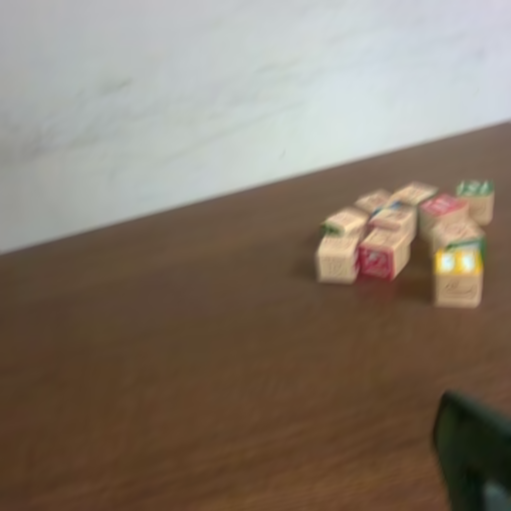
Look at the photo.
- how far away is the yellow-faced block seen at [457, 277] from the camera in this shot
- about 33.6 centimetres
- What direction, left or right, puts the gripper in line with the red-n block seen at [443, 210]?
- right
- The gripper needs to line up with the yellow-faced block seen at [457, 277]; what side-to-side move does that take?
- 18.1 centimetres to the right
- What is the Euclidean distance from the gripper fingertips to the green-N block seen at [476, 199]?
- about 41.7 centimetres
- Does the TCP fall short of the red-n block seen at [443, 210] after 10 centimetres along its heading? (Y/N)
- Y
